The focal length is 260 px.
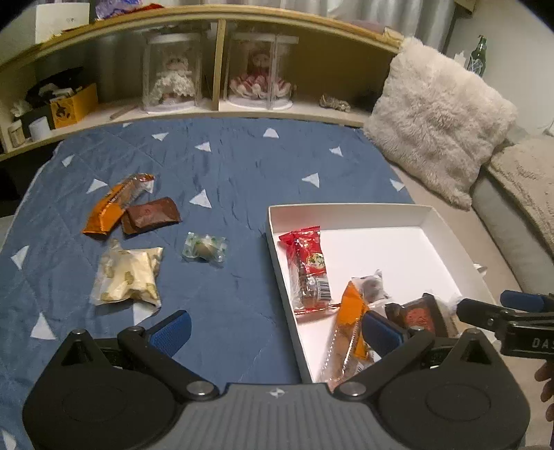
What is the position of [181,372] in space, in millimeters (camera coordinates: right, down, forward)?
(-28, 36, 68)

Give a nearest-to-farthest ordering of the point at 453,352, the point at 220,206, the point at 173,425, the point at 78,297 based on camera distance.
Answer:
1. the point at 173,425
2. the point at 453,352
3. the point at 78,297
4. the point at 220,206

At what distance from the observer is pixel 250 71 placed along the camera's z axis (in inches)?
22.90

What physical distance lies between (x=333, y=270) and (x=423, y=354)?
280 millimetres

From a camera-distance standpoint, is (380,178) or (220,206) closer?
(220,206)

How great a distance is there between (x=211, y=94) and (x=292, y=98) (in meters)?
0.265

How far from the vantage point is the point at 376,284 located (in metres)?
0.318

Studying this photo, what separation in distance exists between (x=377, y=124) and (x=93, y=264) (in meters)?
0.685

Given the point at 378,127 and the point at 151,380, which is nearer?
the point at 151,380

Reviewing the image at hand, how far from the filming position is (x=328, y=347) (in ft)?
0.920

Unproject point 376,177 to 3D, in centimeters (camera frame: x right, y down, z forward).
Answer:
(21.8, -16.5, 51.5)

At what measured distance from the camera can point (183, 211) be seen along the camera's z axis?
0.373 m

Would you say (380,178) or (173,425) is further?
(380,178)

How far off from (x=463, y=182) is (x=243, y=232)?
1.859ft

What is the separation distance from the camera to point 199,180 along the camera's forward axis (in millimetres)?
417

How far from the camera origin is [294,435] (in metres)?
0.045

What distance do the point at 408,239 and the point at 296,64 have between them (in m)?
0.689

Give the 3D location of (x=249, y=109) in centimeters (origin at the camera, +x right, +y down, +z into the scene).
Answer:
(-6.9, -37.4, 59.8)

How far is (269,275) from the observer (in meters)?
0.338

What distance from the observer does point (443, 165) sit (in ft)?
1.679

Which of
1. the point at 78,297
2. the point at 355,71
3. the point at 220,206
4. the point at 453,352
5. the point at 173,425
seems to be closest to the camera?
the point at 173,425

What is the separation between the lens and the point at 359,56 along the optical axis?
2.287 feet

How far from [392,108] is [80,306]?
2.436 feet
